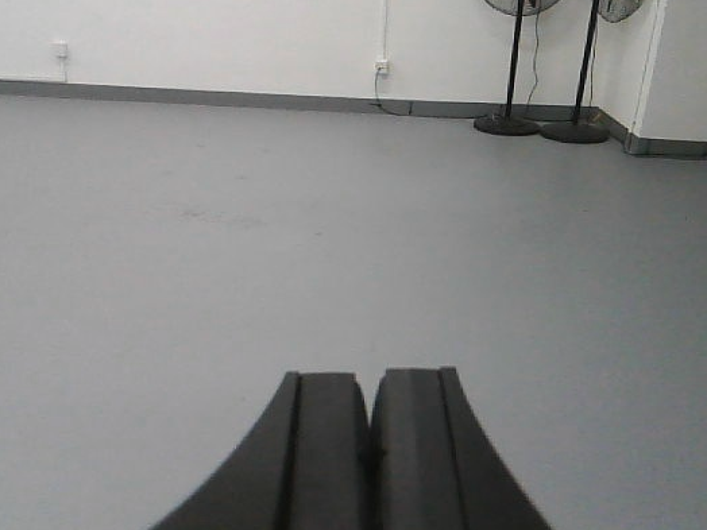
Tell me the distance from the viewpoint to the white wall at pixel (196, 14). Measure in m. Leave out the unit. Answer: 3.90
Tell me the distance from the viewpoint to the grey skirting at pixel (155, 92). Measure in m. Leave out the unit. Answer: 4.12
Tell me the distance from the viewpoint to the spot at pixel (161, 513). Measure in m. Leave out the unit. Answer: 1.21
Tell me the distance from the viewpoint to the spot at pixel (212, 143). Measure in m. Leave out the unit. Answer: 3.39
